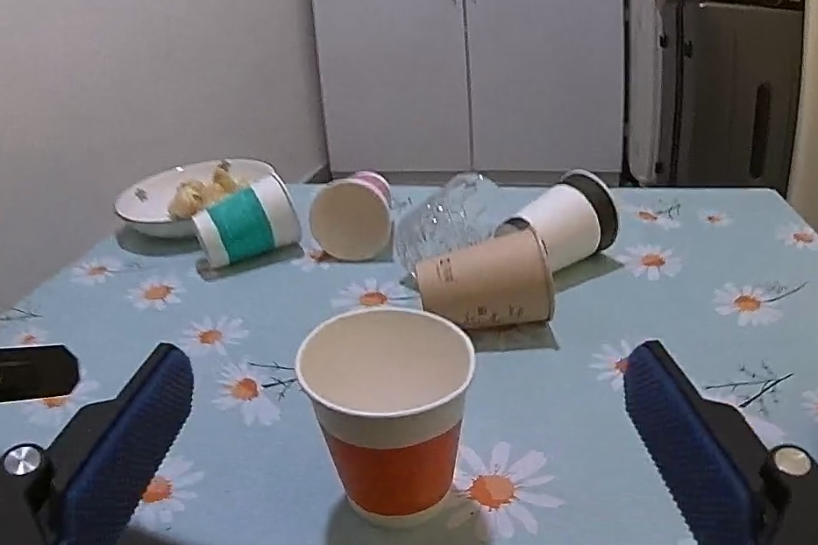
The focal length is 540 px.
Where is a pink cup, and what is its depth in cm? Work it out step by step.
Pixel: (352, 216)
Endpoints: (347, 177), (354, 261)
Size in pixels = √((354 − 347)² + (261 − 177)²) = 84 px
Physical size ≈ 7.8 cm
Distance = focal length × physical size ÷ size in pixels = 540 × 7.8 ÷ 84 = 50.1 cm
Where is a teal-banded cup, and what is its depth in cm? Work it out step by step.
Pixel: (247, 223)
Endpoints: (197, 237), (294, 206)
Size in pixels = √((294 − 197)² + (237 − 206)²) = 102 px
Physical size ≈ 9.5 cm
Distance = focal length × physical size ÷ size in pixels = 540 × 9.5 ÷ 102 = 50.3 cm
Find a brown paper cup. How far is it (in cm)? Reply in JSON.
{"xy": [487, 286], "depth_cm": 35.0}
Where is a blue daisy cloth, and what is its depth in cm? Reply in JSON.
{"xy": [719, 260], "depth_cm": 42.7}
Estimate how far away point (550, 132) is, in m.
1.696
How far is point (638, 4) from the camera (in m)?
1.406
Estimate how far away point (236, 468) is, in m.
0.267
